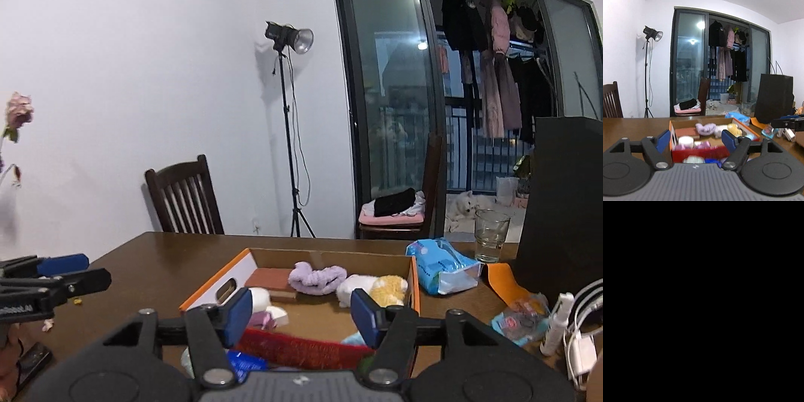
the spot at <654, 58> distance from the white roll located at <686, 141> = 168.6 cm
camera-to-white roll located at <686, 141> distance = 41.7 cm
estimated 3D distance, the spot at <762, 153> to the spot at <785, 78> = 62.9 cm
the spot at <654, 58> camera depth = 168.4 cm
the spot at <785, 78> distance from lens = 51.4 cm
